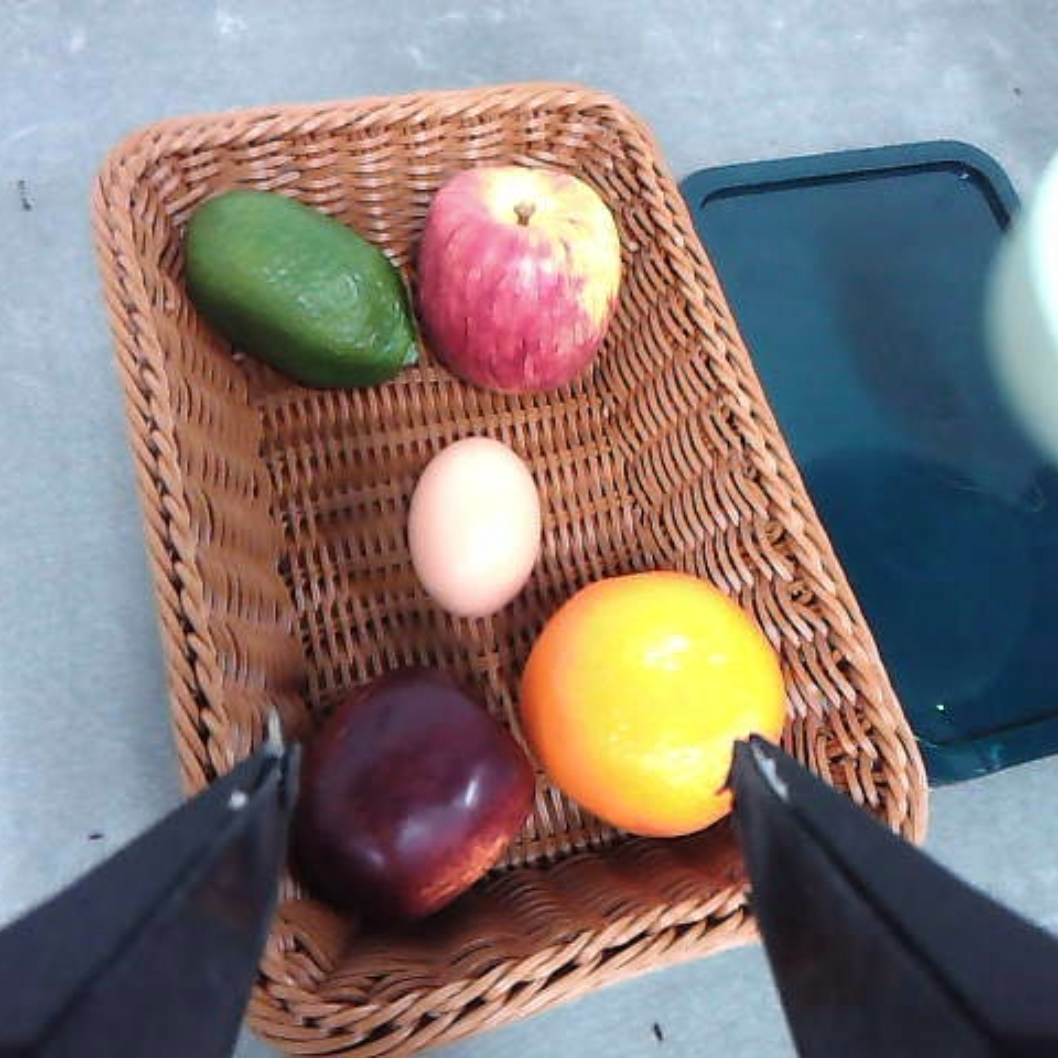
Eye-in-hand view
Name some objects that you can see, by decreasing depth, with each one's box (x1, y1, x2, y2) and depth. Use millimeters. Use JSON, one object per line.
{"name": "brown wicker basket", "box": [95, 84, 926, 1056], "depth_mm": 346}
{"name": "green avocado", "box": [185, 190, 419, 388], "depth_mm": 325}
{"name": "red apple", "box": [417, 165, 622, 392], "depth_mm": 318}
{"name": "orange fruit", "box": [520, 571, 787, 838], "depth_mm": 277}
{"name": "red apple", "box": [293, 670, 533, 919], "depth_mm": 258}

